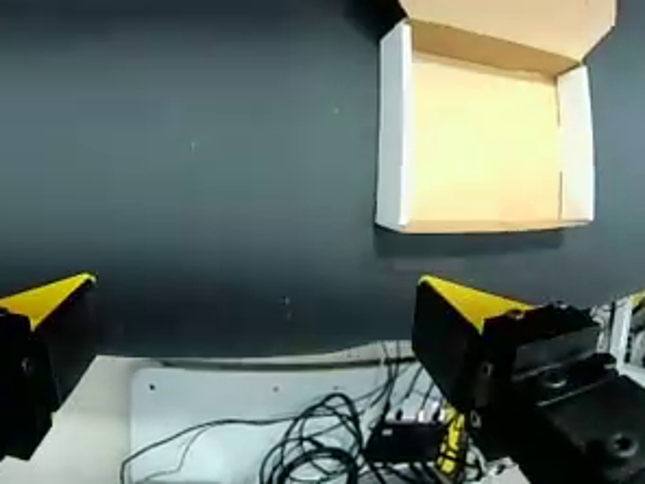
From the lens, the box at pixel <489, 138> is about 361 mm away.
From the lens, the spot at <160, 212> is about 294 mm away.
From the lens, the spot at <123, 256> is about 290 mm away.
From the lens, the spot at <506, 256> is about 382 mm away.
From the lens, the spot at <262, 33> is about 300 mm away.
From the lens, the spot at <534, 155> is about 378 mm away.
